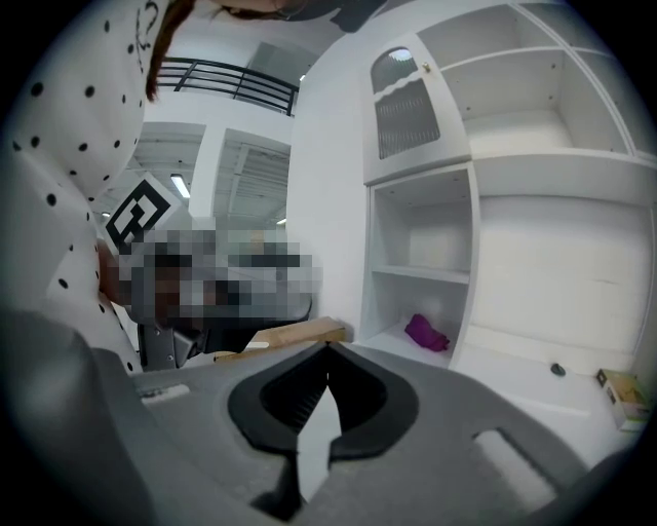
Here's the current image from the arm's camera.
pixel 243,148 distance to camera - 156.9 cm
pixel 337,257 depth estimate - 93.5 cm
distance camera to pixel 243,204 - 369.1 cm
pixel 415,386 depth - 5.0 cm
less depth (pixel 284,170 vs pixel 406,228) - pixel 406,228
